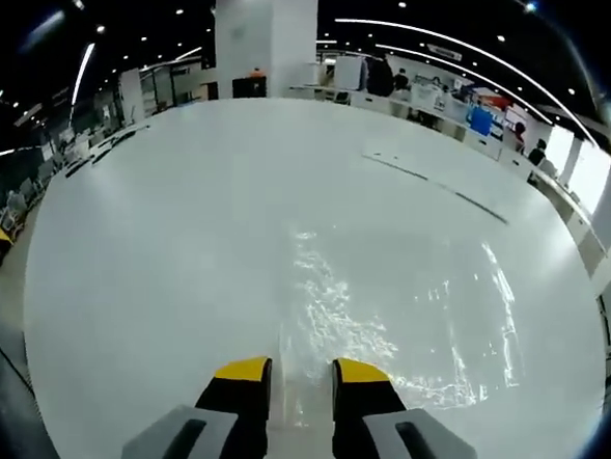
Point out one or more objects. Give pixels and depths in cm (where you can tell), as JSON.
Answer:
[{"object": "clear plastic zip bag", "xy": [403, 309]}, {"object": "white table", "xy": [133, 278], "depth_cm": 15.9}]

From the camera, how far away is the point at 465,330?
135 mm

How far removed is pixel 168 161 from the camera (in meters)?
0.38

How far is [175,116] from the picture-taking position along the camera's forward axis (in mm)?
894

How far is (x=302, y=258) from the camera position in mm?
191

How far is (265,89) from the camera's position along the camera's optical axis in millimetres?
2071

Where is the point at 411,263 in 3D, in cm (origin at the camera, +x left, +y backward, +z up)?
(-10.2, -19.1, -3.0)

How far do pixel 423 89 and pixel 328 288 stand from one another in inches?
93.22

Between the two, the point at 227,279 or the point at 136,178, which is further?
the point at 136,178

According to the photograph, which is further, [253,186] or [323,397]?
[253,186]

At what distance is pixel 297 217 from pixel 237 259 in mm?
81

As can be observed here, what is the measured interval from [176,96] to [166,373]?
6.67 meters

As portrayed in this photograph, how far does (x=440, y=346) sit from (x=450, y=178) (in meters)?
0.38

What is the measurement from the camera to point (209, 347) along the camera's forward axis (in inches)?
4.85

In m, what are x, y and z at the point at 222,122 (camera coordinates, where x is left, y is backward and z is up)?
(0.271, -0.632, 0.367)

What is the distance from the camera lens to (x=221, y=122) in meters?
0.63

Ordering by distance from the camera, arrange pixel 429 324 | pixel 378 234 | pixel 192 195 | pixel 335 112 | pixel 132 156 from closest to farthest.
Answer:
1. pixel 429 324
2. pixel 378 234
3. pixel 192 195
4. pixel 132 156
5. pixel 335 112

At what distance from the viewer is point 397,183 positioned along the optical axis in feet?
1.04
